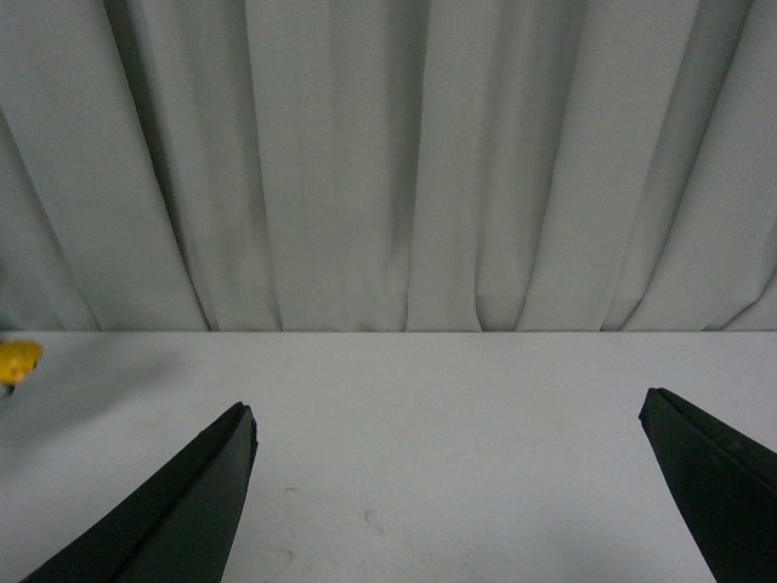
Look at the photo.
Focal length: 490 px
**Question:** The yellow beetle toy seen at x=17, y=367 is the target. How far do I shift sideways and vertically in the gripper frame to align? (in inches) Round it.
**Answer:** 11 inches left; 6 inches down

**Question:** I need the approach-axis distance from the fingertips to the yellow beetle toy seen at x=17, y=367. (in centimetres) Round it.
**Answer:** 20 centimetres

